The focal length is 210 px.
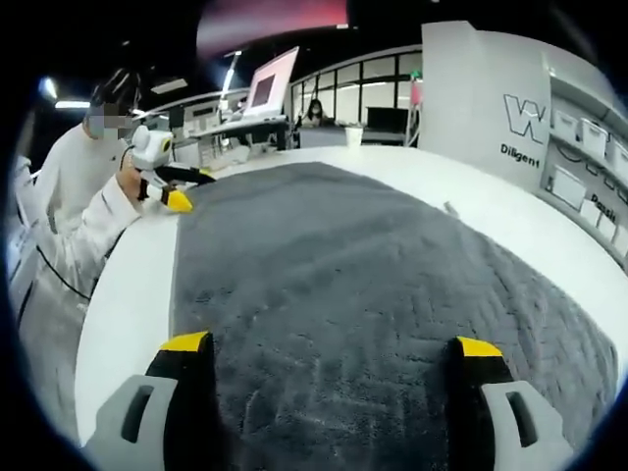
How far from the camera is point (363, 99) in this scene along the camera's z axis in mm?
3705

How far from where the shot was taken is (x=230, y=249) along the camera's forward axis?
19.1 cm

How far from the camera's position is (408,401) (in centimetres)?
8.0

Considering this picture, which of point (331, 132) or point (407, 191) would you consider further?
point (331, 132)

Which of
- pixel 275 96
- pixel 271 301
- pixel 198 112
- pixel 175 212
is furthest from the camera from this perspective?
pixel 198 112

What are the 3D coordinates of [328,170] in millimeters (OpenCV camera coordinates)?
(7, -163, 434)

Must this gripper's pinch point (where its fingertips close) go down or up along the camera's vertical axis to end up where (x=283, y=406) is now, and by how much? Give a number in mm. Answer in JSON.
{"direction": "down", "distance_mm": 27}

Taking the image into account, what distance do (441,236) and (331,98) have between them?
5.832 metres

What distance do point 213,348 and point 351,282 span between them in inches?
4.37

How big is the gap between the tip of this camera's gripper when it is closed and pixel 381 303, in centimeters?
3.3

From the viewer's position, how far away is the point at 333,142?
2.316 meters

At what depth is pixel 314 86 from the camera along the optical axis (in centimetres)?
490.7

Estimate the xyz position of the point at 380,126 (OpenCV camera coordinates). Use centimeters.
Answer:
(103.4, -222.6, 334.8)

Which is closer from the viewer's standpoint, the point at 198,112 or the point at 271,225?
the point at 271,225

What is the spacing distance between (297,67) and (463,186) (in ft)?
21.929

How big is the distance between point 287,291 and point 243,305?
3.4 centimetres

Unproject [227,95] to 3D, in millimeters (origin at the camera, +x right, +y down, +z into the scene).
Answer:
(-3101, -4727, 4783)

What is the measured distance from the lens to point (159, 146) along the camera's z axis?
9.68 inches

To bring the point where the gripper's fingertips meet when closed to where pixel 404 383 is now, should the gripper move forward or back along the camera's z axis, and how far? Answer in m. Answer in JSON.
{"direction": "back", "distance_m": 0.038}

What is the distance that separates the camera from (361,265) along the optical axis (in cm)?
17.4

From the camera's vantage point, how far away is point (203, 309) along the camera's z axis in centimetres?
13.0

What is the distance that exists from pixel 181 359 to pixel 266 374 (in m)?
0.047

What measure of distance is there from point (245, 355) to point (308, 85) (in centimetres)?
708.3

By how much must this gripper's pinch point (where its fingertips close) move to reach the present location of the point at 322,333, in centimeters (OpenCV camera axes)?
(-1.3, -0.1, -0.7)

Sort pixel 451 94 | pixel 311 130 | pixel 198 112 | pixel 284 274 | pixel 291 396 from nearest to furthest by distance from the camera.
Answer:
pixel 291 396, pixel 284 274, pixel 451 94, pixel 311 130, pixel 198 112

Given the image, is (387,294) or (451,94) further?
(451,94)

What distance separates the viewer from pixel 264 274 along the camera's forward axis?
0.539 feet
